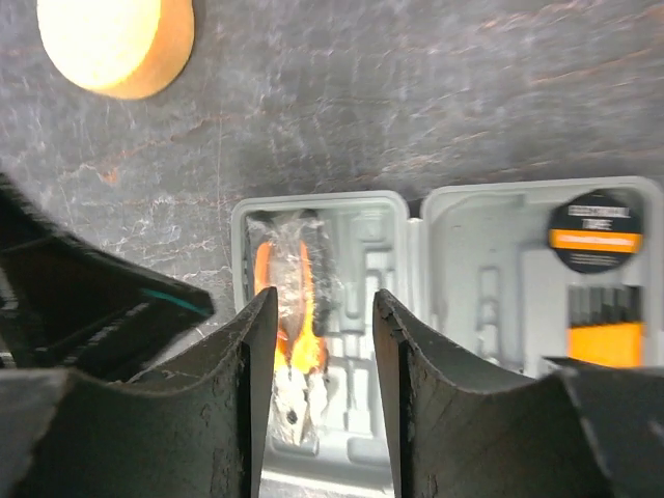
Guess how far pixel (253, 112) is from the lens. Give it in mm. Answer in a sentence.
It's 294mm away.

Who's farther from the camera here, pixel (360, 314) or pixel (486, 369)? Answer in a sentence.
Pixel (360, 314) is further away.

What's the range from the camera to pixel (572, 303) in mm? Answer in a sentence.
It's 230mm away.

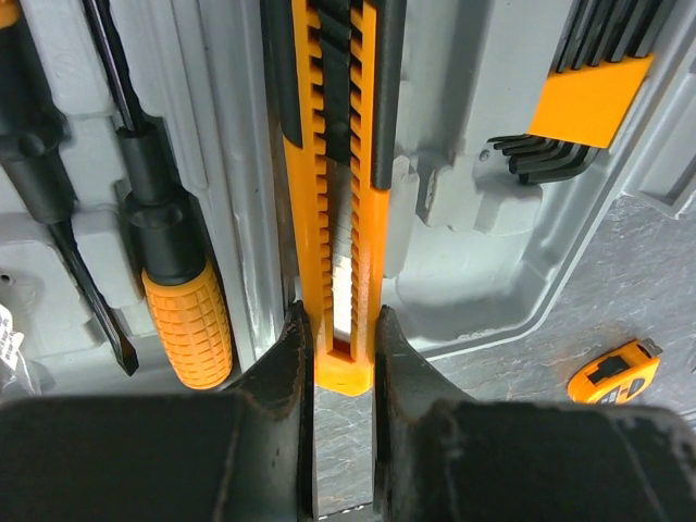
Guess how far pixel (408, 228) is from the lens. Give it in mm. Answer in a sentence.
It's 140mm away.

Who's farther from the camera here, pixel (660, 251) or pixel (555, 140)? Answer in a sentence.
Pixel (660, 251) is further away.

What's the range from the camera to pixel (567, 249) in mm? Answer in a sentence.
It's 177mm away.

